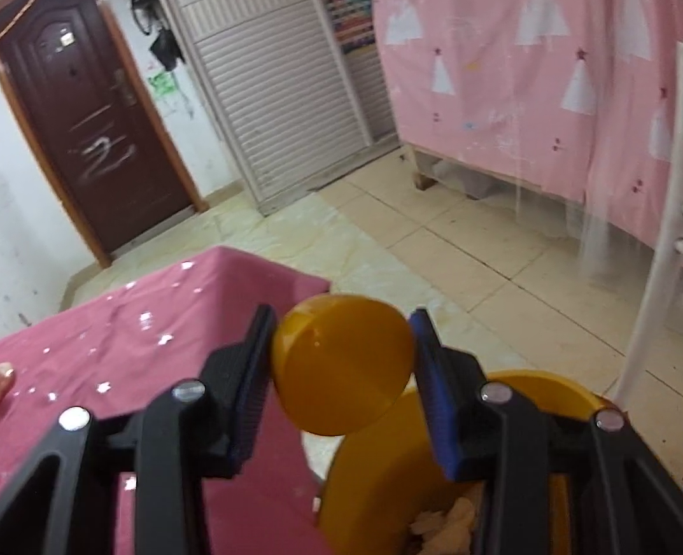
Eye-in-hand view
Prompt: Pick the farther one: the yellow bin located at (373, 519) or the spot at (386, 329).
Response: yellow bin located at (373, 519)

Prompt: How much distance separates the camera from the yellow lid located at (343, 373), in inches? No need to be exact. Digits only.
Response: 4

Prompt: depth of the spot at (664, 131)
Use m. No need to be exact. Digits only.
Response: 0.62

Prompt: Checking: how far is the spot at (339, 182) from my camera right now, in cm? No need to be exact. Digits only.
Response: 219

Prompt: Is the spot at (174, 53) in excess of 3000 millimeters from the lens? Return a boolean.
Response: false

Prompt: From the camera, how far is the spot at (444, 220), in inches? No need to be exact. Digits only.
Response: 62

